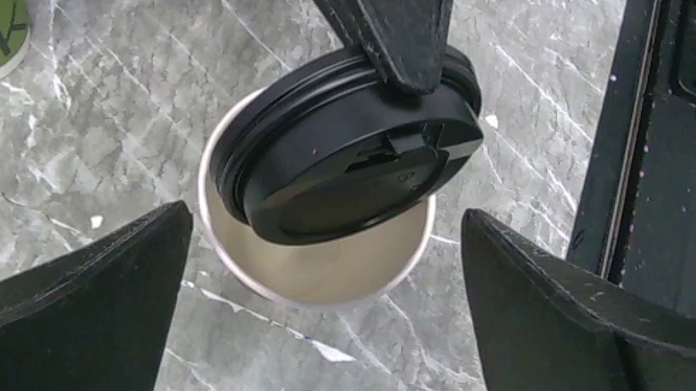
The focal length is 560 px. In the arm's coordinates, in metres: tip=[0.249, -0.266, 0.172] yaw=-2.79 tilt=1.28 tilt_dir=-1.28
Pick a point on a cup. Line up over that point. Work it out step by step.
Cup: at (285, 279)
Spot straight below the gripper: (306, 247)
Error right in the picture ~ -0.004 m
Error up in the picture ~ -0.007 m
Picture right, in the arm's axes = (cos(yaw), sin(yaw)) = (cos(-2.79), sin(-2.79)) = (-0.939, -0.344)
Picture up, in the arm's axes = (-sin(yaw), cos(yaw)) = (0.344, -0.939)
Move = error right * picture right + error up * picture up = -0.004 * (-0.939, -0.344) + (-0.007) * (0.344, -0.939) = (0.001, 0.008) m
Goal = tip + move = (0.249, -0.266) + (0.001, 0.008) = (0.250, -0.258) m
Length of the move = sqrt(0.001**2 + 0.008**2) = 0.008 m
Already lined up (within 0.02 m)? 0.008 < 0.02, so yes
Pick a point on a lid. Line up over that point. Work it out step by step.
Lid: at (333, 152)
Spot straight below the gripper: (306, 247)
Error right in the picture ~ -0.001 m
Error up in the picture ~ 0.013 m
Picture right, in the arm's axes = (cos(yaw), sin(yaw)) = (cos(-2.79), sin(-2.79)) = (-0.939, -0.344)
Picture up, in the arm's axes = (-sin(yaw), cos(yaw)) = (0.344, -0.939)
Move = error right * picture right + error up * picture up = -0.001 * (-0.939, -0.344) + 0.013 * (0.344, -0.939) = (0.005, -0.012) m
Goal = tip + move = (0.249, -0.266) + (0.005, -0.012) = (0.254, -0.278) m
Length of the move = sqrt(0.005**2 + (-0.012)**2) = 0.013 m
Already lined up (within 0.02 m)? 0.013 < 0.02, so yes
